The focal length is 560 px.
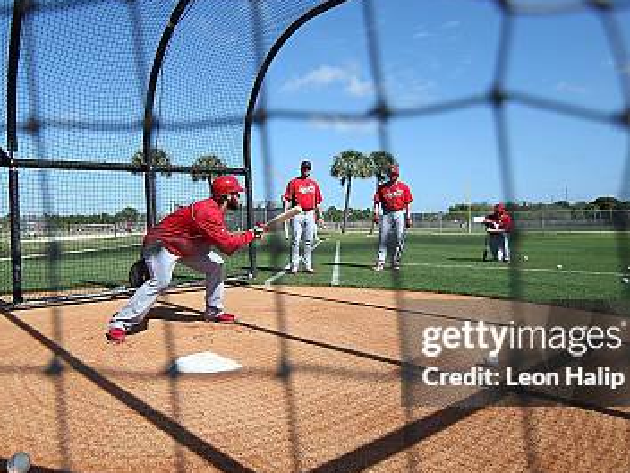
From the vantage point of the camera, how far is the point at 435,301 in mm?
6063

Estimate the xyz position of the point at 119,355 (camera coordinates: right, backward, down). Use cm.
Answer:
(-140, -395, 85)

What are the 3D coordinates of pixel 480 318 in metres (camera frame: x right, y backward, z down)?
(1.51, -5.13, 0.74)

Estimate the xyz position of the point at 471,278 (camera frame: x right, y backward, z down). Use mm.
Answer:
(2276, -8159, 613)

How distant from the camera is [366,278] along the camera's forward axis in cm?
825

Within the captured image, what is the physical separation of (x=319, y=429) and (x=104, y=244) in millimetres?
15434

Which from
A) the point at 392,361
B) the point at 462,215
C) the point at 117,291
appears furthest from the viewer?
the point at 462,215

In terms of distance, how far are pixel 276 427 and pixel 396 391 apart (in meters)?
0.79

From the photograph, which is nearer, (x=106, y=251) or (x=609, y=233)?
(x=106, y=251)

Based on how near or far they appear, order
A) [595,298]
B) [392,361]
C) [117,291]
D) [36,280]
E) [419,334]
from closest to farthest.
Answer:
[392,361] → [419,334] → [595,298] → [117,291] → [36,280]

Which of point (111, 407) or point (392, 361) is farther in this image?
point (392, 361)

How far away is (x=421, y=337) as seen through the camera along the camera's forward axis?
4432 mm

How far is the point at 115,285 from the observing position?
8034 mm

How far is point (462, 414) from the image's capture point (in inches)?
110

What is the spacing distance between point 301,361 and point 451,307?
245 cm

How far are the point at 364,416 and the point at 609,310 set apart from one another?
342 cm

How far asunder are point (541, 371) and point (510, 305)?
7.67 ft

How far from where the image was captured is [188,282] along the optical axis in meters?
8.00

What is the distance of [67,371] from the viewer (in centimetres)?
358

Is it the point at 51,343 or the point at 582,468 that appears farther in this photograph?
the point at 51,343

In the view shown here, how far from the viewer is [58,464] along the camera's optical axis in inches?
90.6

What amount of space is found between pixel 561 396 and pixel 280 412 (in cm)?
150

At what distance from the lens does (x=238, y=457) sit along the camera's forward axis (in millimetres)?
2364
